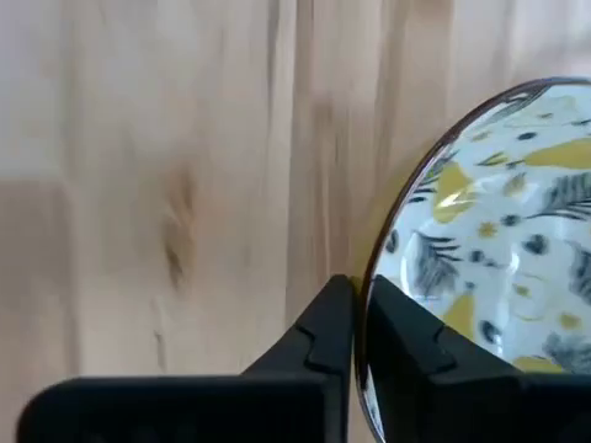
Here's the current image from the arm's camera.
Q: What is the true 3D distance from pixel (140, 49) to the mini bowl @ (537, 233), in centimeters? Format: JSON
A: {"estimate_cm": 17.0}
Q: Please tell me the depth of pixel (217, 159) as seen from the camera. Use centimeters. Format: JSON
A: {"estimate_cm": 17.3}
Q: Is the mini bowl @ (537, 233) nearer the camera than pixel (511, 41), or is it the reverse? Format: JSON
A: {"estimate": "mini bowl @ (537, 233)"}
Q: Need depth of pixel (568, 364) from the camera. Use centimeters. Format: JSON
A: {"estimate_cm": 14.2}
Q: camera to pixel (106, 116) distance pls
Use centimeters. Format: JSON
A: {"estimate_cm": 15.8}
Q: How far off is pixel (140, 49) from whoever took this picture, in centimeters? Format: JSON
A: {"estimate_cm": 16.0}
